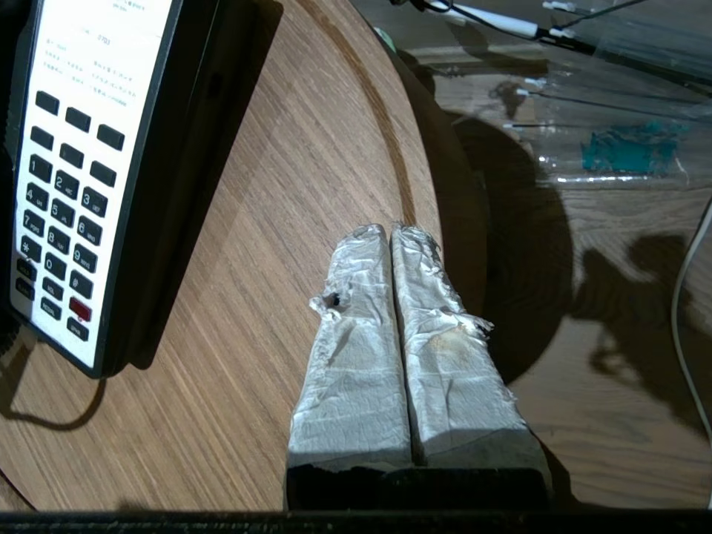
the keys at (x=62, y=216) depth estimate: 0.230 metres.
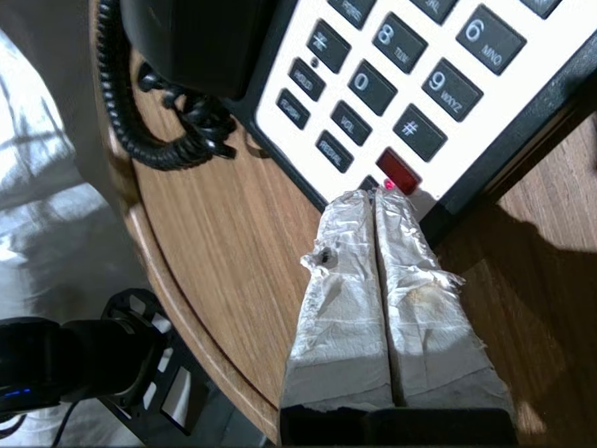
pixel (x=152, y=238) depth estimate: 0.285 metres.
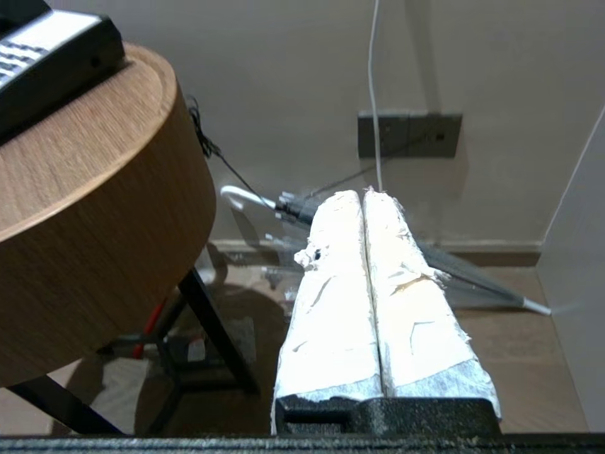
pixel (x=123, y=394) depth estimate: 0.838 metres.
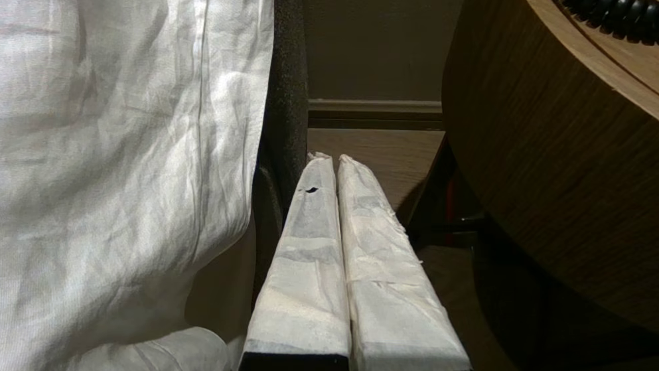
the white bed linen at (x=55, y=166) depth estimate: 0.148 metres.
